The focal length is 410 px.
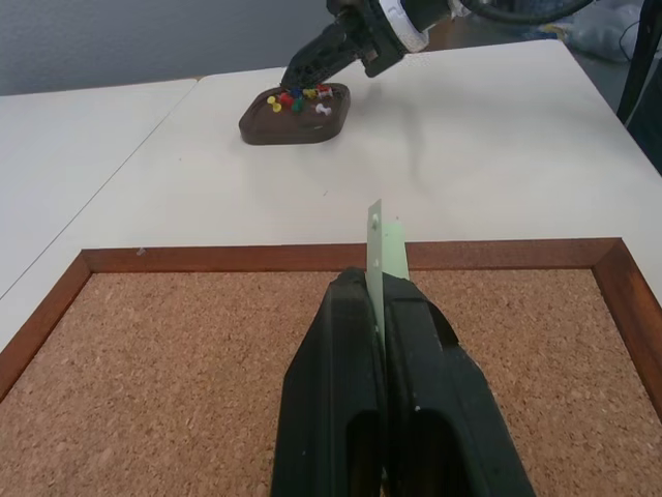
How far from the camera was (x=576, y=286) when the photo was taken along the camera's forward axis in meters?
0.18

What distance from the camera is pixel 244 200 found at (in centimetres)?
28.5

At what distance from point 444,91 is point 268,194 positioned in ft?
0.62

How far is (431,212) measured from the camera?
0.24 m

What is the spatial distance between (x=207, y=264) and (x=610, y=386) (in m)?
0.19

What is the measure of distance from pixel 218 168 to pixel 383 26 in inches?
6.34

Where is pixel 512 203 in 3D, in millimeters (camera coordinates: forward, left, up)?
(236, -106, 29)

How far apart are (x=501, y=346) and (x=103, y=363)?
0.17 m

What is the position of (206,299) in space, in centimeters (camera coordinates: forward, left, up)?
(20.4, 6.2, -2.4)

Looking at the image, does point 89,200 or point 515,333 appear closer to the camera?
point 515,333

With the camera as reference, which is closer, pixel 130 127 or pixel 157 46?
pixel 130 127

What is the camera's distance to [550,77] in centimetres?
35.6

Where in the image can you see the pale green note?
(385, 259)

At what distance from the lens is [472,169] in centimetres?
26.9

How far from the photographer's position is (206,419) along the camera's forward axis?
0.517ft

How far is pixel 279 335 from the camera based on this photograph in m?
0.18

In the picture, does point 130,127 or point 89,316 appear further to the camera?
point 130,127

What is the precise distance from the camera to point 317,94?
0.36 metres
